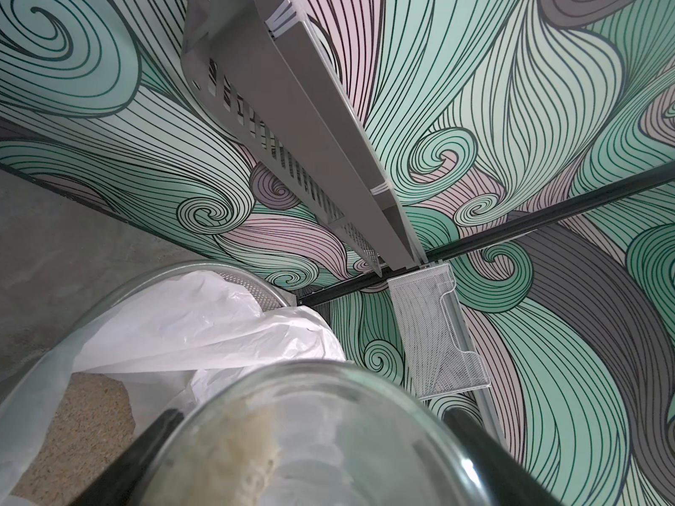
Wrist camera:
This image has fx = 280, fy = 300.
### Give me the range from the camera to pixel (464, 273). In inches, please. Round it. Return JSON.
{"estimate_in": 31}

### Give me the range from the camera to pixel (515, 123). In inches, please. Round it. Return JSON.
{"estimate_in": 19}

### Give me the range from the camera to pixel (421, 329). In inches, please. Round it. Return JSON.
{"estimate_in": 27}

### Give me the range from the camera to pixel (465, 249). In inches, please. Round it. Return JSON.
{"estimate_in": 31}

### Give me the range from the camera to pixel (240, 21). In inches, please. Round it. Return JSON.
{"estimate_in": 6}

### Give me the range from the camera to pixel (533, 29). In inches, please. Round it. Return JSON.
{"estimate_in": 14}

